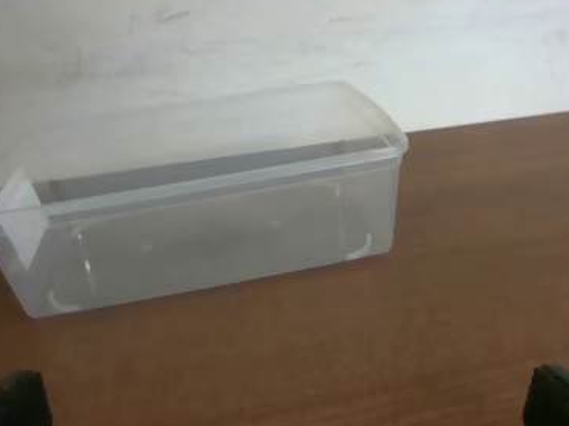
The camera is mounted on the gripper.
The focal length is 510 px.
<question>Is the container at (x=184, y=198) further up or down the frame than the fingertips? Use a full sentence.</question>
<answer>In the frame, the container at (x=184, y=198) appears further up.</answer>
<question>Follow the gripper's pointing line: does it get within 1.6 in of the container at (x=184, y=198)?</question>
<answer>no</answer>
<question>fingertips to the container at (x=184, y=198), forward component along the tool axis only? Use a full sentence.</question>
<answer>The fingertips would come level with the container at (x=184, y=198) after a forward move of 23.9 cm.</answer>
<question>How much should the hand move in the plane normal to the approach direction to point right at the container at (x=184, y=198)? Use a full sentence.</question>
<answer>To center the container at (x=184, y=198) on the tool axis, the gripper moves 7.1 cm to the left and 6.7 cm down.</answer>
